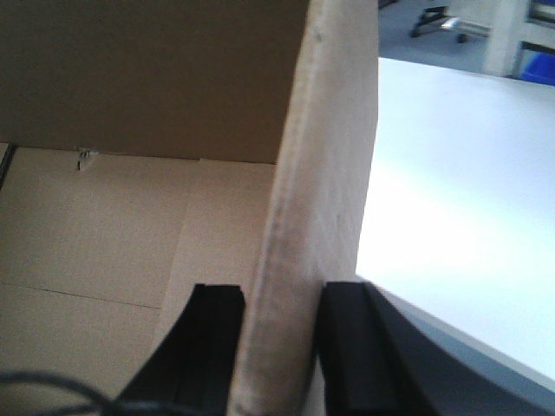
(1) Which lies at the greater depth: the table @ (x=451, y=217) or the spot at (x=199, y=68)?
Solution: The table @ (x=451, y=217)
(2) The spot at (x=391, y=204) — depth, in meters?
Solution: 0.63 m
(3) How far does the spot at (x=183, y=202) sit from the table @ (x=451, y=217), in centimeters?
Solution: 41 cm
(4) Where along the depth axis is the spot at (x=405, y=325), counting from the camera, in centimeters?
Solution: 9 cm
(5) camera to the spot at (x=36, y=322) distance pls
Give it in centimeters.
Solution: 35 cm
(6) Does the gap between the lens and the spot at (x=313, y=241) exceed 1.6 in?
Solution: Yes
